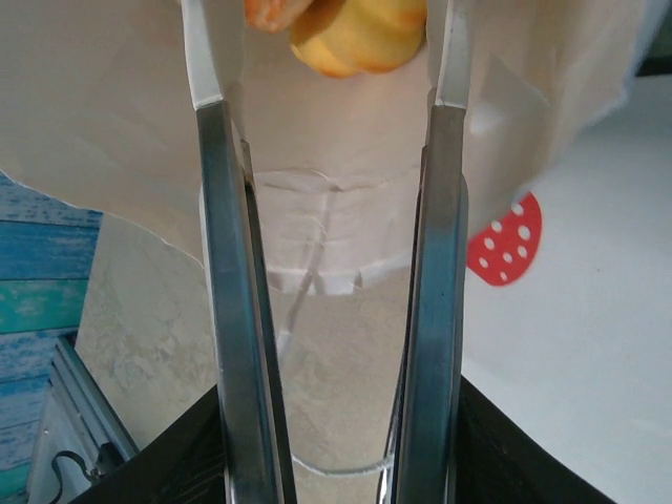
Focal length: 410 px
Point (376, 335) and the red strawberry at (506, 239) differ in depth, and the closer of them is the red strawberry at (506, 239).
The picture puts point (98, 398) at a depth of 51.2 cm.
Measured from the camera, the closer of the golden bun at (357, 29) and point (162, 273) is the golden bun at (357, 29).
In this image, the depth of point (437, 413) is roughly 7.2 cm.
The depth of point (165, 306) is 41.4 cm.
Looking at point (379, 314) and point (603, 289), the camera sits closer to point (603, 289).
